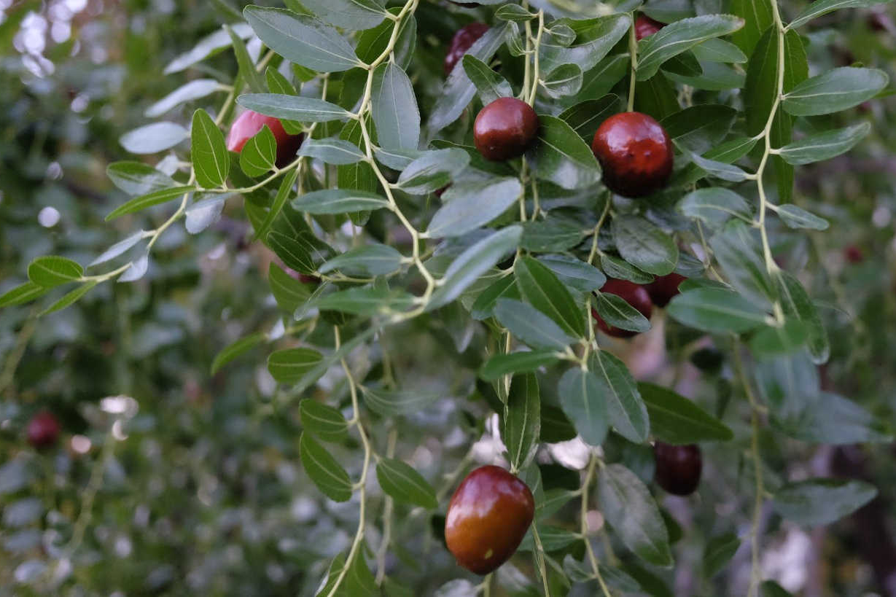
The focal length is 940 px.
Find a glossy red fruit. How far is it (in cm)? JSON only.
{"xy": [488, 519], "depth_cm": 24.1}
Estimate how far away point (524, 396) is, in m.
0.239
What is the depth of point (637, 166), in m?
0.231
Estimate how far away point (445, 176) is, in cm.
22.4
